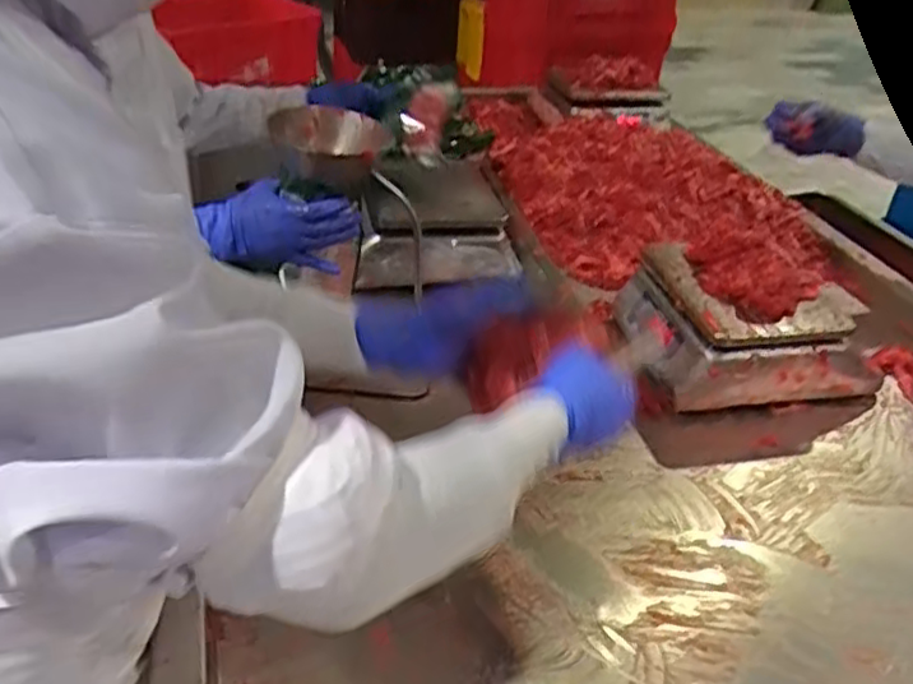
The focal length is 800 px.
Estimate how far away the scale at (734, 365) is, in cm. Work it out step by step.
Endpoints: (623, 334), (846, 312)
True size ≈ 28.6 cm
Apparent size = sqrt((846 - 623)^2 + (334 - 312)^2) = 224 px
Depth = focal length * true size / apparent size = 800 * 28.6 / 224 = 102.1 cm
